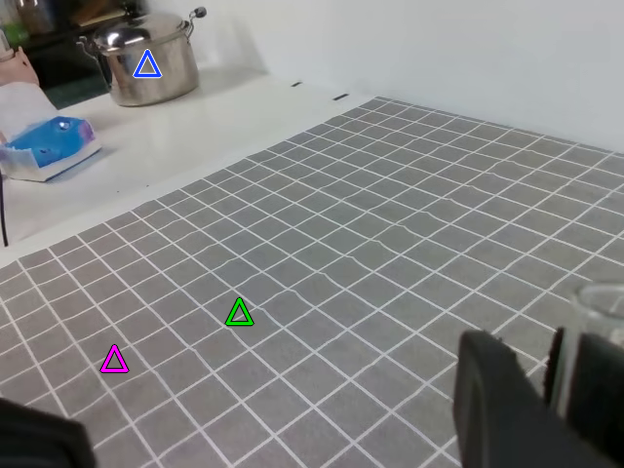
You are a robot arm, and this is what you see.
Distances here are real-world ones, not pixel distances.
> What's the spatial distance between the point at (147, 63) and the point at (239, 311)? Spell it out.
Seven hundred ninety-eight millimetres.
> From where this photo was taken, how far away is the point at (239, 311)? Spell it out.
Five hundred seventy-six millimetres.
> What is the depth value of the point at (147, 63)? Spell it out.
One thousand one hundred ninety-nine millimetres.
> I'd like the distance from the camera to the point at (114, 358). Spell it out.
Five hundred forty-six millimetres.
